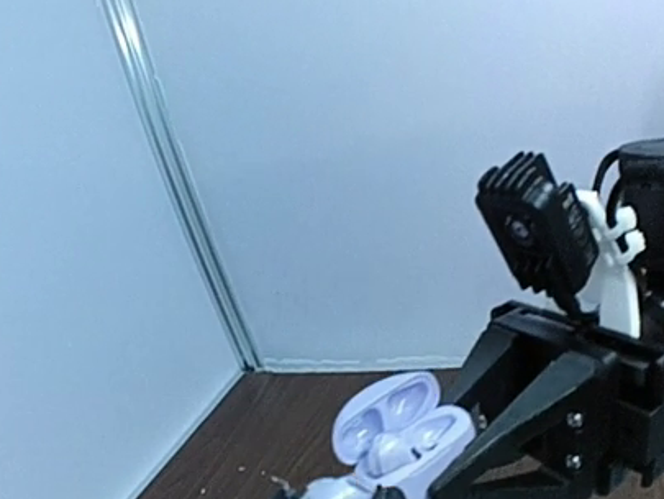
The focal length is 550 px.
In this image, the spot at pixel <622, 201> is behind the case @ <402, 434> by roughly 65 millimeters.
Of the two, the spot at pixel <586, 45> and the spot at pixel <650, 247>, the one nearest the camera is the spot at pixel <650, 247>.
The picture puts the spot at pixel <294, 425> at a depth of 735 millimeters.
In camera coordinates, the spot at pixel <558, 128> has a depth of 619 millimeters.
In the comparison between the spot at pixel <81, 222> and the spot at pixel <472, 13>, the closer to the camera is the spot at pixel <472, 13>.
